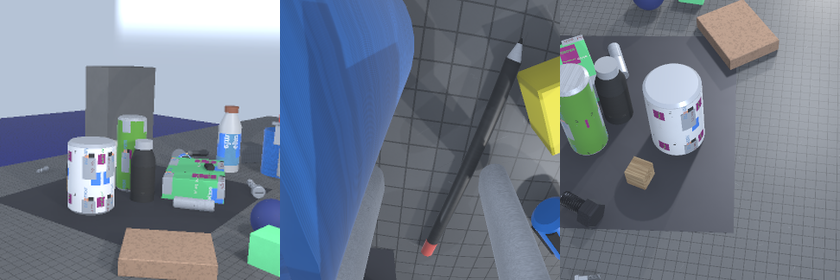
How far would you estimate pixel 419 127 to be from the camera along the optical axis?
118mm

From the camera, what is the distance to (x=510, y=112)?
0.112m

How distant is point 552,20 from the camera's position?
0.300ft

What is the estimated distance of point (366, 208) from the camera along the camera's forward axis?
0.091 meters

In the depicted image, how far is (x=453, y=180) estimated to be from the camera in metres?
0.127

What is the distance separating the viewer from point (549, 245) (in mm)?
128

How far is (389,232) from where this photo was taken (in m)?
0.152

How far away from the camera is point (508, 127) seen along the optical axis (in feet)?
0.380

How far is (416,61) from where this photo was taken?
0.104m
